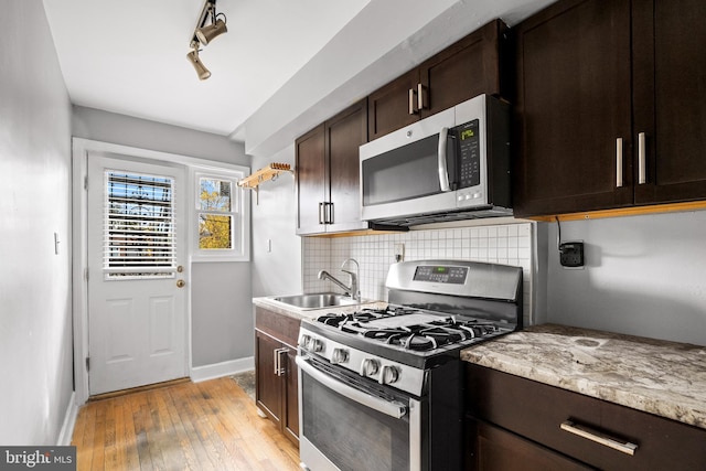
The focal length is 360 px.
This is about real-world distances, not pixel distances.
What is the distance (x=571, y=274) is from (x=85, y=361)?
3.60m

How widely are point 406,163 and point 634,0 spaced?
0.94 meters

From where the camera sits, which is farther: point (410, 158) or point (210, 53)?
point (210, 53)

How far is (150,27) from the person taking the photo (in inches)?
77.4

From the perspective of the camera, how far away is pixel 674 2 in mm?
1033

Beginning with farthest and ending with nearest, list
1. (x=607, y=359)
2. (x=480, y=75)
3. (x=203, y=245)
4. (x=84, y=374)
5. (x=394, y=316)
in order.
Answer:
(x=203, y=245)
(x=84, y=374)
(x=394, y=316)
(x=480, y=75)
(x=607, y=359)

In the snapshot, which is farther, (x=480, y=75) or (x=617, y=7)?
(x=480, y=75)

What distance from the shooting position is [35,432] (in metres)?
1.50

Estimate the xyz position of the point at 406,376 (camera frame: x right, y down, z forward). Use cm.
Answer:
(18, 48, 123)

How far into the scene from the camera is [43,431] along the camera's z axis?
166 centimetres

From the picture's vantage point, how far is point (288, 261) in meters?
3.06

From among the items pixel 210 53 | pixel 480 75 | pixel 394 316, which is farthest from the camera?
pixel 210 53

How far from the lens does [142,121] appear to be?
3301 millimetres

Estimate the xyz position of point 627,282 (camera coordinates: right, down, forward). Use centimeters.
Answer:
(107, 19, 140)

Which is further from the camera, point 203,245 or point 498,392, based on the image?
point 203,245

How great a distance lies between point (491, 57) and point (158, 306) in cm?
336

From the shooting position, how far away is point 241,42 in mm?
2121

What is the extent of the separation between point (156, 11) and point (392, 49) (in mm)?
1242

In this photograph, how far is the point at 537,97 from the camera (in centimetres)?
135

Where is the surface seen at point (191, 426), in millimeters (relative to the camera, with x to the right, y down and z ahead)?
(-1152, 1360, 2547)

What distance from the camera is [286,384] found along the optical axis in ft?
7.22

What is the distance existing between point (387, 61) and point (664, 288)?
148 cm

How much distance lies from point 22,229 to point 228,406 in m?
2.06
